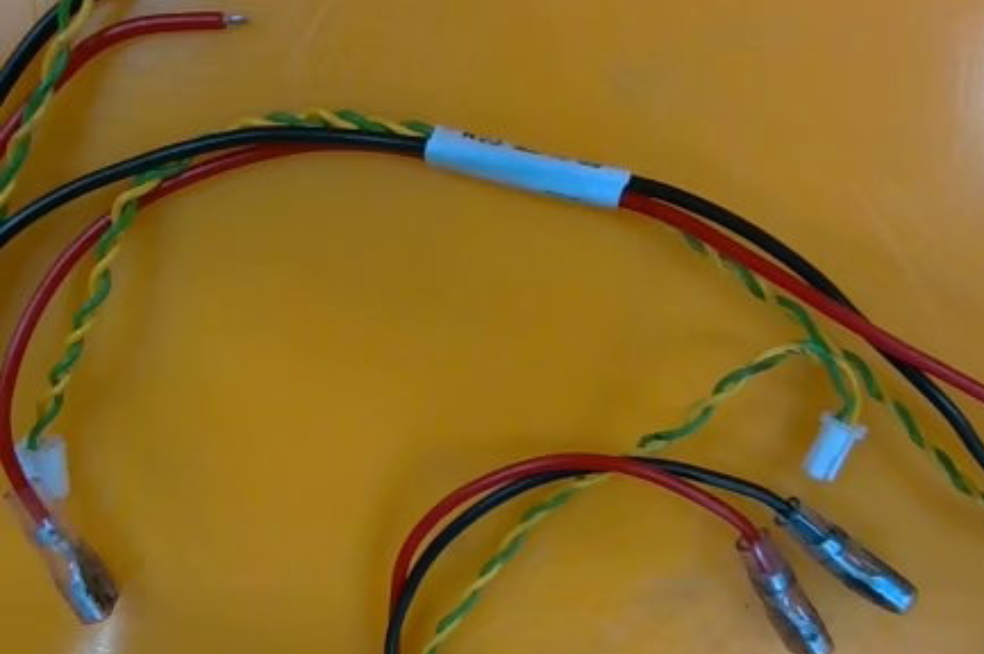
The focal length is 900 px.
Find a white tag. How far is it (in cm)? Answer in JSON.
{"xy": [444, 148], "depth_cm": 10.5}
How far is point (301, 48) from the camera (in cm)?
10.6
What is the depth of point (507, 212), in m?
0.112
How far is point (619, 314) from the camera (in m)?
0.116
